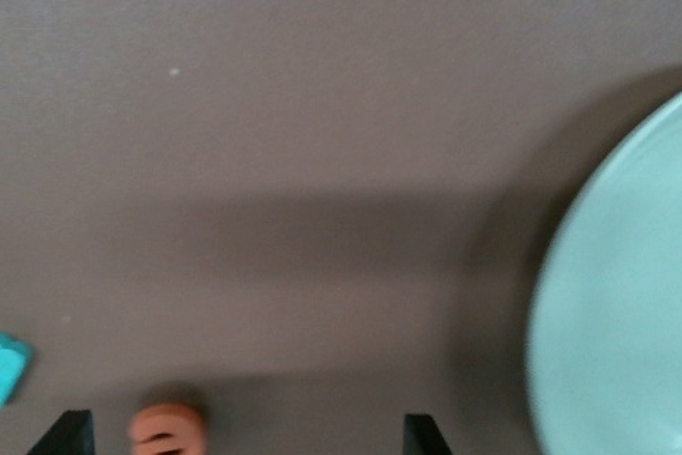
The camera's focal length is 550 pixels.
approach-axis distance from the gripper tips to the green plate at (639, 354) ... 1.7 in
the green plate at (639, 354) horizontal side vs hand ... right
